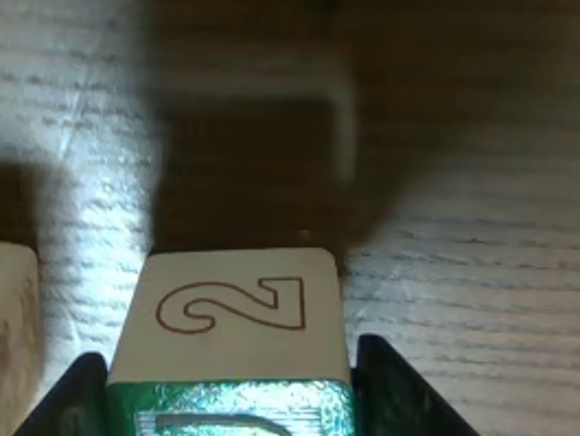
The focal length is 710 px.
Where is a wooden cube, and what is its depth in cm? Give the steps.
Pixel: (228, 377)
Endpoints: (110, 402), (351, 396)
Size in pixels = √((351 − 110)² + (402 − 396)²) = 241 px
Actual size ≈ 2.8 cm
Depth = focal length × actual size ÷ size in pixels = 710 × 2.8 ÷ 241 = 8.2 cm
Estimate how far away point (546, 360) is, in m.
0.114
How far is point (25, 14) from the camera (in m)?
0.100
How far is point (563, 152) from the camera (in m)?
0.101
